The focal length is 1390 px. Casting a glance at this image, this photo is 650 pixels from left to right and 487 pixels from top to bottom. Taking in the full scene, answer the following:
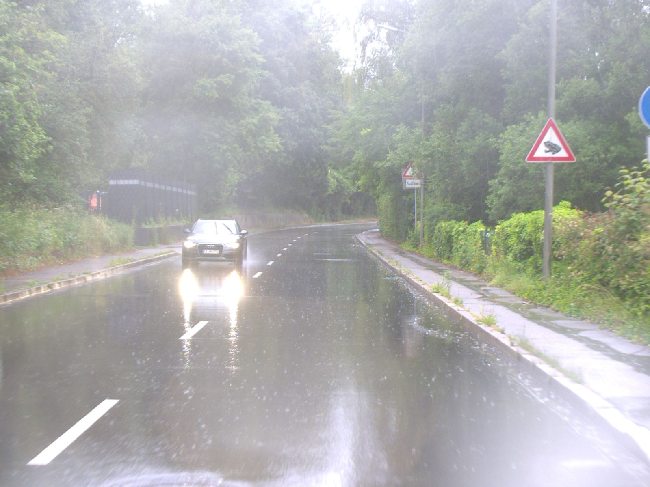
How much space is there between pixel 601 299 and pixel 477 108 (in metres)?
26.7

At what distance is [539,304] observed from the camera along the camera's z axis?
76.6 ft

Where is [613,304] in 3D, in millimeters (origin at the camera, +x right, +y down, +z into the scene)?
(3925, 828, 18879)

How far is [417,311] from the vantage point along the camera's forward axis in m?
53.4

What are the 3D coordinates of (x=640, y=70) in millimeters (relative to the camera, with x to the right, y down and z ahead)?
(8657, -4746, 38112)

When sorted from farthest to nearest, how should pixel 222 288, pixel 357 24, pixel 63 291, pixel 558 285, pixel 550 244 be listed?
pixel 357 24
pixel 222 288
pixel 63 291
pixel 550 244
pixel 558 285

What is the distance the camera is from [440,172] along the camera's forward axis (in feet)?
167

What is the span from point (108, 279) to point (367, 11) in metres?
36.0

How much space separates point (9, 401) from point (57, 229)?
803cm

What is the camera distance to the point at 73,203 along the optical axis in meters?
48.4

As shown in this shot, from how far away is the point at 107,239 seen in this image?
45.2 metres

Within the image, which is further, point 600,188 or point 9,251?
point 600,188

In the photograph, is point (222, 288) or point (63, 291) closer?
point (63, 291)

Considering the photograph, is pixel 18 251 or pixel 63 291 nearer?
pixel 63 291

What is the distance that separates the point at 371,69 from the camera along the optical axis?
71474 millimetres

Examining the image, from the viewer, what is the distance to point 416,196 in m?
64.0

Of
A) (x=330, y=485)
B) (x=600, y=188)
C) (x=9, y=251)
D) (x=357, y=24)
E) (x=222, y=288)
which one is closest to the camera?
(x=330, y=485)

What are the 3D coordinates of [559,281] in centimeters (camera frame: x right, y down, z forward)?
(385, 62, 2279)

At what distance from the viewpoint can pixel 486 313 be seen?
21219 mm

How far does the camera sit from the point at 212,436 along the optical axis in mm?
9882

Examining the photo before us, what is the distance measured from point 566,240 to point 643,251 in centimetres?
655

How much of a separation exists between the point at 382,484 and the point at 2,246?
23.7 m

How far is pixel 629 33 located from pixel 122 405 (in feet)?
99.1
